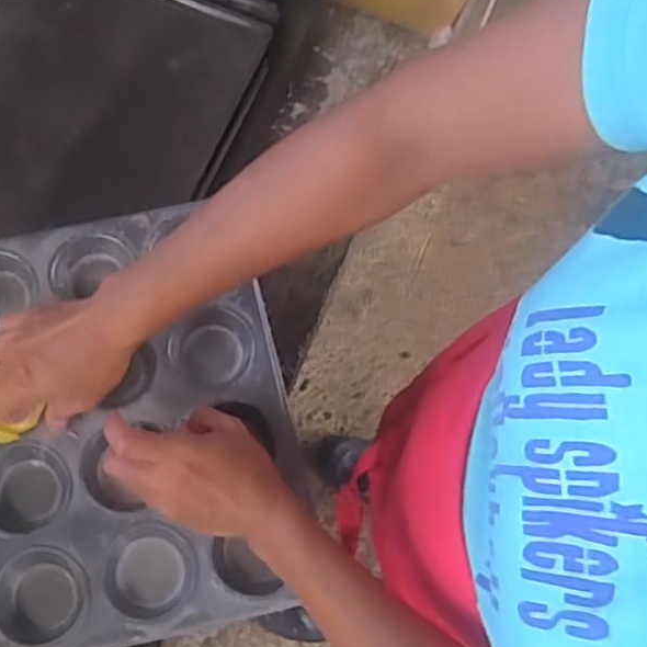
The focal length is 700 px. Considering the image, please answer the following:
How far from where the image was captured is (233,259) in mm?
419

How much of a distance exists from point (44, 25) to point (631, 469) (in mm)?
849

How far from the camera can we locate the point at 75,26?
33.43 inches

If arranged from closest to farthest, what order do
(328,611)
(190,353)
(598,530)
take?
1. (598,530)
2. (328,611)
3. (190,353)

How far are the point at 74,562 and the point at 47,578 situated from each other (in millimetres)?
22

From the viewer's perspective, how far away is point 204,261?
420 mm

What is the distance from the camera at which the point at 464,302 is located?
5.018 feet

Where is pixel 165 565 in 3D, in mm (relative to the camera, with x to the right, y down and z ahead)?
(-115, 176, 484)

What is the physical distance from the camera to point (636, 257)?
260mm

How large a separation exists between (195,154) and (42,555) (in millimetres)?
486

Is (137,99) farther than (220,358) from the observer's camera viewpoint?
Yes

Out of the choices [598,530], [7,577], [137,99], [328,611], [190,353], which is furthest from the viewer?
[137,99]

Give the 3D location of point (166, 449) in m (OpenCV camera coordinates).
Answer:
(-0.104, 0.082, 0.444)

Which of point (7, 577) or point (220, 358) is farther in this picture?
point (220, 358)

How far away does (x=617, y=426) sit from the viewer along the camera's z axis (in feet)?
0.84

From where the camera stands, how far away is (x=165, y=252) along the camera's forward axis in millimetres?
425

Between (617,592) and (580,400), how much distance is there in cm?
6.8

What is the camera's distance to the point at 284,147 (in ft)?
1.31

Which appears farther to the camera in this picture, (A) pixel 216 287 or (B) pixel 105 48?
(B) pixel 105 48

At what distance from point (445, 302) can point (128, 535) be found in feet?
3.71

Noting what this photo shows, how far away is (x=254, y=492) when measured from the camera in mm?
454

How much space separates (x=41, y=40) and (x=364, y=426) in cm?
86.7

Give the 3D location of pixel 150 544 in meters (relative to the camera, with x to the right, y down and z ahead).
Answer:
(-0.126, 0.160, 0.483)
